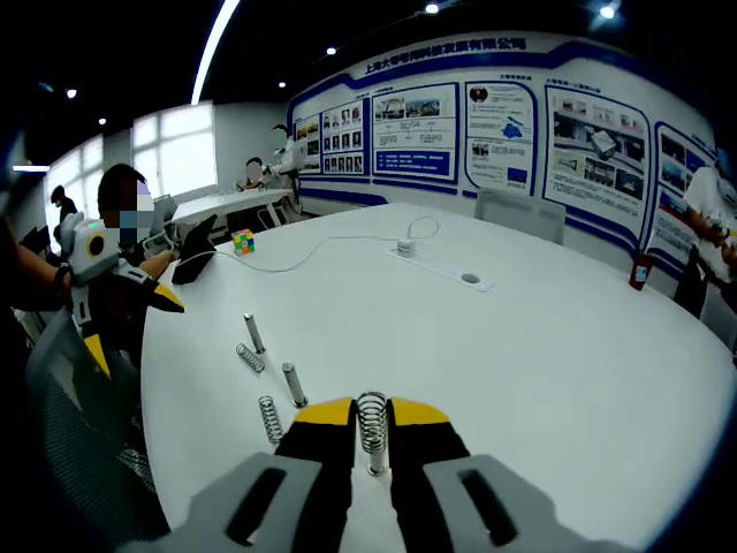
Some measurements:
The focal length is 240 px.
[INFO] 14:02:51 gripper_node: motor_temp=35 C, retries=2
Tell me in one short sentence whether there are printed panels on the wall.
Yes, there are printed panels on the wall.
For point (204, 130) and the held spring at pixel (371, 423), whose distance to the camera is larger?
Point (204, 130).
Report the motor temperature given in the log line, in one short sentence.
The motor temperature is 35 C.
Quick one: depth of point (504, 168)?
Roughly 1.67 m.
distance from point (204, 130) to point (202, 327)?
Roughly 4.54 m.
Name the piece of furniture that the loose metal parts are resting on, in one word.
Table
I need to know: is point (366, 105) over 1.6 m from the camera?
Yes.
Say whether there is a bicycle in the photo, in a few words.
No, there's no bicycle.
